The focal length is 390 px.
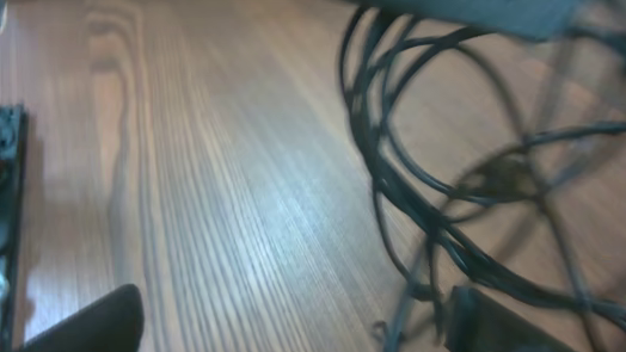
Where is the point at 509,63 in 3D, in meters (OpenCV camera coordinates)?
(0.309, -0.177, 0.609)

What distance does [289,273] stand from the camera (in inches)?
14.18

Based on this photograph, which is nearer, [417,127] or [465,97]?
[417,127]

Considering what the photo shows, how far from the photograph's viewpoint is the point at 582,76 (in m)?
0.57

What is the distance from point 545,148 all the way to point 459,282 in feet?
0.76

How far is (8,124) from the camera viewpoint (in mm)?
449

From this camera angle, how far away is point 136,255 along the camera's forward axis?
369 millimetres

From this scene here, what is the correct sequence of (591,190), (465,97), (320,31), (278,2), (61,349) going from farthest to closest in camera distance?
(278,2) → (320,31) → (465,97) → (591,190) → (61,349)

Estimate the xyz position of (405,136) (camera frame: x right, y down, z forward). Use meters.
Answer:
(0.116, -0.050, 0.491)

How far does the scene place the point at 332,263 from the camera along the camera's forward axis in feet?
1.21

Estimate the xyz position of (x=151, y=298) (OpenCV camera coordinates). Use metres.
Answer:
(-0.143, 0.109, 0.340)

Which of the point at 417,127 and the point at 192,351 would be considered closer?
the point at 192,351

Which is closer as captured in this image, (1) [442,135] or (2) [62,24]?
(1) [442,135]

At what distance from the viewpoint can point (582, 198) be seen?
430 mm

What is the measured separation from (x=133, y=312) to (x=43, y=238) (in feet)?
1.22

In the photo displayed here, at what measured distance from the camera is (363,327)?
0.33 metres

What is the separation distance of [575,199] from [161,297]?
0.44 meters

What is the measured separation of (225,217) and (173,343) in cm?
12.8

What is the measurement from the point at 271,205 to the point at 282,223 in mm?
26

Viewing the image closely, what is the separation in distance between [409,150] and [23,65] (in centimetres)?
60.0

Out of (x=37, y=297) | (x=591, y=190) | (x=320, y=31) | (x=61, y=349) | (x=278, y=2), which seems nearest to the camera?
(x=61, y=349)

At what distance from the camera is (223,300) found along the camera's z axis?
13.46 inches

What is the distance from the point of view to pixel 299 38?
649mm
